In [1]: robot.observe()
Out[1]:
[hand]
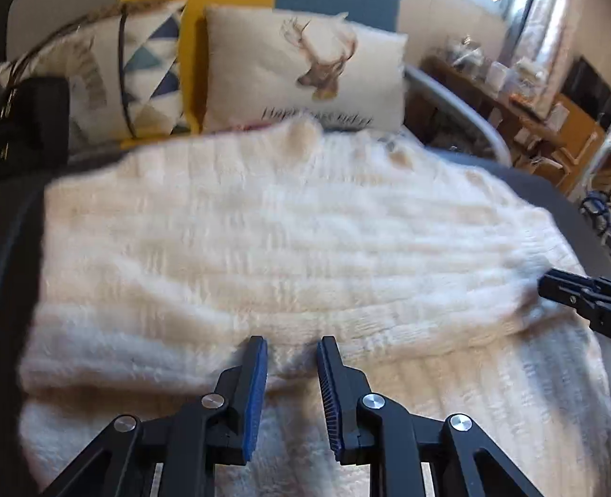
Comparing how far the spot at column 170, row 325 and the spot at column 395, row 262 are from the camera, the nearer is the spot at column 170, row 325.
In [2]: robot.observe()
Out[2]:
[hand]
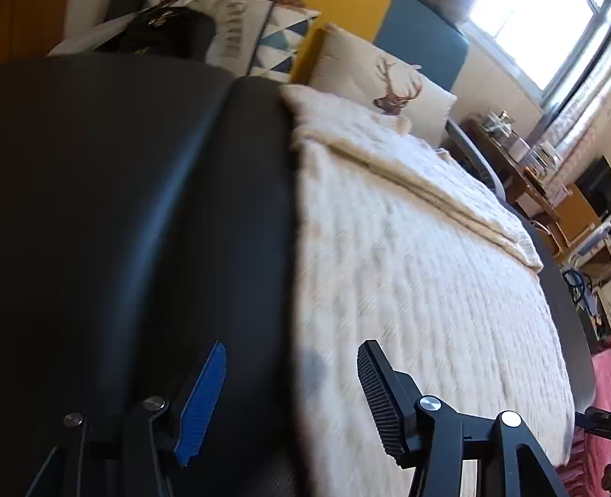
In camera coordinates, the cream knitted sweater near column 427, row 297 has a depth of 7.8 inches.
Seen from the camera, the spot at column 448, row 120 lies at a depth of 36.0 inches.
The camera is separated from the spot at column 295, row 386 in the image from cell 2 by 4.9 inches.
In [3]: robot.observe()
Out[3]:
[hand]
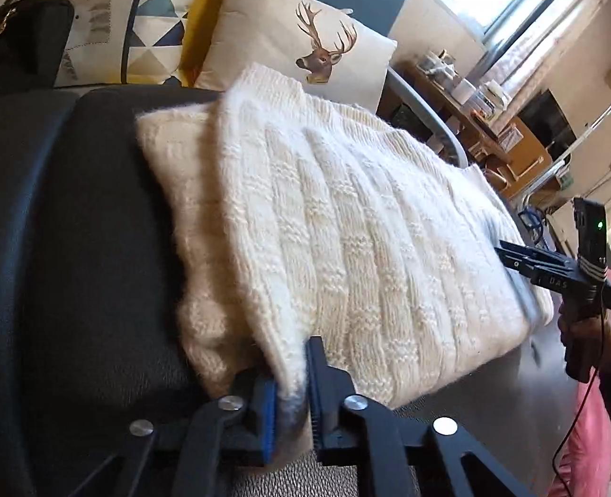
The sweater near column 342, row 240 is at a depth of 5.6 inches.
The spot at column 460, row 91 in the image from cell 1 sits 38.4 inches from the camera.
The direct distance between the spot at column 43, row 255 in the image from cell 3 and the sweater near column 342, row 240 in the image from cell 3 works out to 6.0 inches.
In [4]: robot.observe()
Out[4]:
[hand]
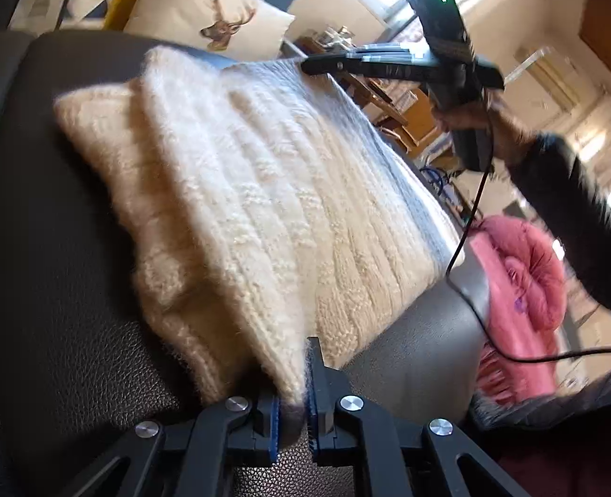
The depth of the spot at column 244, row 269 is 4.0 inches.
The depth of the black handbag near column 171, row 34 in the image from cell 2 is 19.8 inches.
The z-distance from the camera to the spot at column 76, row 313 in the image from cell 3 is 3.7 inches.
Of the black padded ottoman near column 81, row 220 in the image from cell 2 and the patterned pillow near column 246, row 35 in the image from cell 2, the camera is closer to the black padded ottoman.
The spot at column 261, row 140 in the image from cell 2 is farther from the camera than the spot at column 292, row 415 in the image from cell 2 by 5.7 inches.
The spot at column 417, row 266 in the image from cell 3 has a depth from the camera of 6.2 inches.
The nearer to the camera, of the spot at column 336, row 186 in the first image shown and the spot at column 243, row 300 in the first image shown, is the spot at column 243, row 300 in the first image shown.
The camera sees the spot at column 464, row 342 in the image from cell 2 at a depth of 7.4 inches.
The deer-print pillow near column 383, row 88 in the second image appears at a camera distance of 29.5 inches.
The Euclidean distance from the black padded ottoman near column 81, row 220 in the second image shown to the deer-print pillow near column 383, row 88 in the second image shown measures 33.4 inches.
